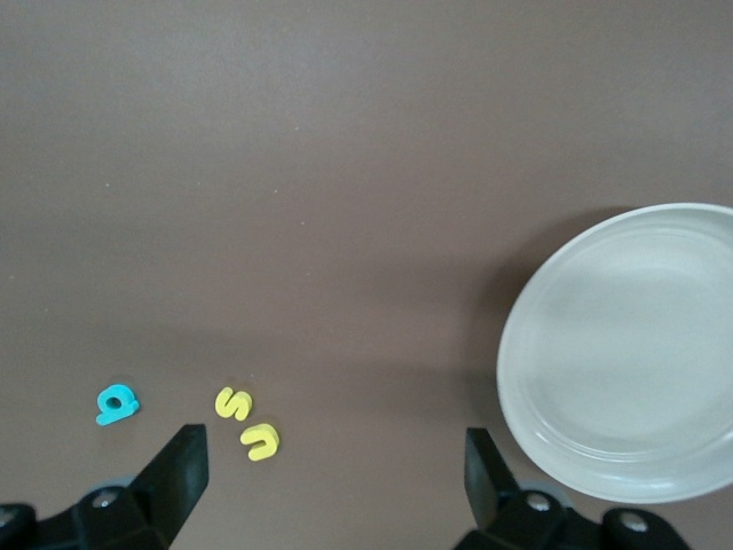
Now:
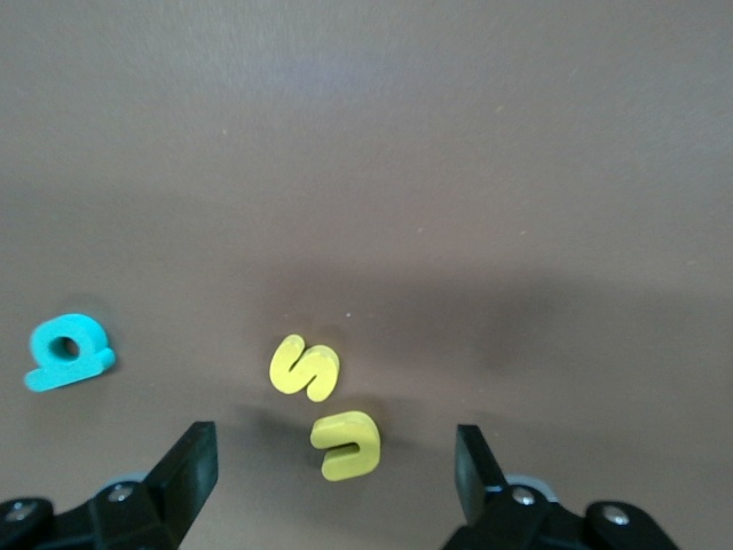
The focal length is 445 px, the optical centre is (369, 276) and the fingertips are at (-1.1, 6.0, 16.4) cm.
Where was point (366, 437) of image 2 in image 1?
[269, 437]
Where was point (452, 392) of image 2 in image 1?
[312, 410]
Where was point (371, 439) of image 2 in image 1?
[272, 437]
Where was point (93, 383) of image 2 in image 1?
[129, 419]
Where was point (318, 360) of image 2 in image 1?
[239, 399]
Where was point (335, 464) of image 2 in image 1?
[254, 452]
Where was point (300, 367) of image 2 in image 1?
[230, 403]
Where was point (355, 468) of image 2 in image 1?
[265, 453]
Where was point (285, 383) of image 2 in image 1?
[224, 412]
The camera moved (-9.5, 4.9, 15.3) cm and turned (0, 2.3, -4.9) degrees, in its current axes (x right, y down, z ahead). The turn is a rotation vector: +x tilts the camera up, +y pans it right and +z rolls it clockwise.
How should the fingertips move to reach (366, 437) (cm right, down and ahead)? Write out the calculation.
Match in image 1: (269, 437)
Lens distortion: small
With the camera's turn undone = (269, 437) rotated by (0, -2.3, 4.9) degrees = (236, 429)
Parallax in x = 236 − 366 = -130 px
Pixels from centre = 236 − 369 = -133 px
Depth = (focal length × move right − pixels from centre × move ahead) ÷ parallax = (445 × (-9.5) − (-133) × 15.3) ÷ (-130) = (-4227.5 − (-2034.9)) ÷ (-130) = -2192.6 ÷ (-130) = 16.9 cm
Right of the camera = (x − centre x) × depth ÷ focal length = (366 − 369) × 16.9 ÷ 445 = -0.1 cm
Down from the camera = (y − centre y) × depth ÷ focal length = (437 − 276) × 16.9 ÷ 445 = 6.1 cm
From the fingertips = (right, down, depth) − fingertips = (-0.1, 6.1, 16.9) − (-1.1, 6.0, 16.4) = (1.0, 0.1, 0.5) cm
Between the fingers? yes
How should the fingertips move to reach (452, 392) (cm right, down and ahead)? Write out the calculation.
Match in image 1: (312, 410)
Lens distortion: small
With the camera's turn undone = (312, 410) rotated by (0, -2.3, 4.9) degrees = (282, 405)
Parallax in x = 282 − 452 = -170 px
Pixels from centre = 282 − 369 = -87 px
Depth = (focal length × move right − pixels from centre × move ahead) ÷ parallax = (445 × (-9.5) − (-87) × 15.3) ÷ (-170) = (-4227.5 − (-1331.1)) ÷ (-170) = -2896.4 ÷ (-170) = 17.0 cm
Right of the camera = (x − centre x) × depth ÷ focal length = (452 − 369) × 17.0 ÷ 445 = 3.2 cm
Down from the camera = (y − centre y) × depth ÷ focal length = (392 − 276) × 17.0 ÷ 445 = 4.4 cm
From the fingertips = (right, down, depth) − fingertips = (3.2, 4.4, 17.0) − (-1.1, 6.0, 16.4) = (4.3, -1.6, 0.6) cm
Between the fingers? maybe
